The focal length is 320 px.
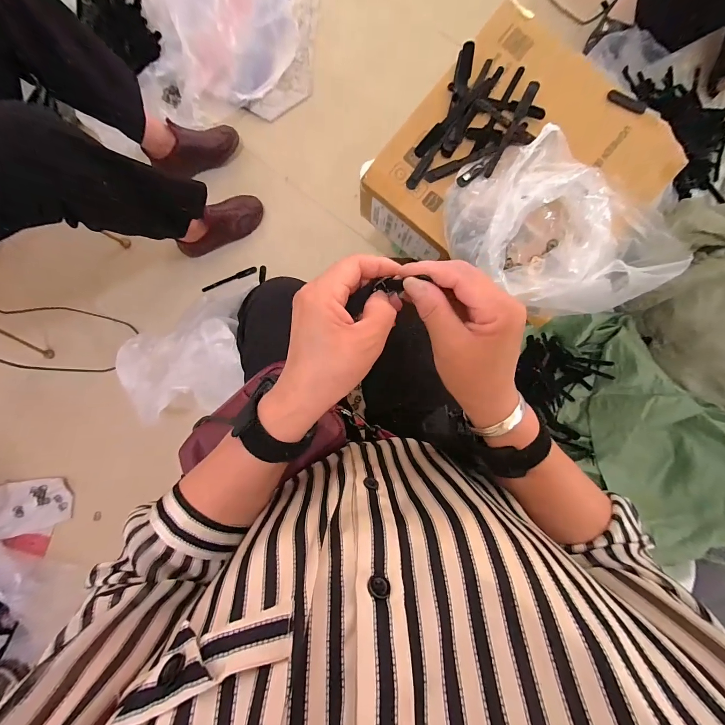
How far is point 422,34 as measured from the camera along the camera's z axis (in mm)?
876

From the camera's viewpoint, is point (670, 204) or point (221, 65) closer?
point (670, 204)

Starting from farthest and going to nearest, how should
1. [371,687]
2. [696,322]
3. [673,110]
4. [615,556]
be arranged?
1. [673,110]
2. [696,322]
3. [615,556]
4. [371,687]

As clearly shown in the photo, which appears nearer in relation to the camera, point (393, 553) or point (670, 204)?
point (393, 553)

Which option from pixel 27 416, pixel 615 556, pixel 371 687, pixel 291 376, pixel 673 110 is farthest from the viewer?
pixel 27 416

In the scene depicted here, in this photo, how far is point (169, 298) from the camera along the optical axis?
866mm

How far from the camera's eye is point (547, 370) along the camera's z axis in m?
0.761

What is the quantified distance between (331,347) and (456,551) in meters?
0.170

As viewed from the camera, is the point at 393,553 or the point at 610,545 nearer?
the point at 393,553

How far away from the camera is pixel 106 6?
2.624ft

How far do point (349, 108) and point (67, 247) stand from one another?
2.610 ft

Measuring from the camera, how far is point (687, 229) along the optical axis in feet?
1.991

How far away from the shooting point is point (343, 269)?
0.720ft

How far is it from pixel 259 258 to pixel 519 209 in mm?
642

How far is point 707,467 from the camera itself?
1.885 ft

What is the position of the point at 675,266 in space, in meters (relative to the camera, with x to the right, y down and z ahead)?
(0.406, -0.124, 0.410)

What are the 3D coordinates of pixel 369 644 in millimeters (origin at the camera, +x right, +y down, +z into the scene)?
(3, 122, 137)

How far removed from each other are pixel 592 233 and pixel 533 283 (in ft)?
0.345

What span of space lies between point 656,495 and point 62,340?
1.379 metres

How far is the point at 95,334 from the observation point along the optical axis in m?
0.864

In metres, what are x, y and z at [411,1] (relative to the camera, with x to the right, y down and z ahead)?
(0.136, -1.003, 0.881)

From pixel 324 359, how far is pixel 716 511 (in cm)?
79.5

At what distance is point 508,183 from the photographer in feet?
1.412
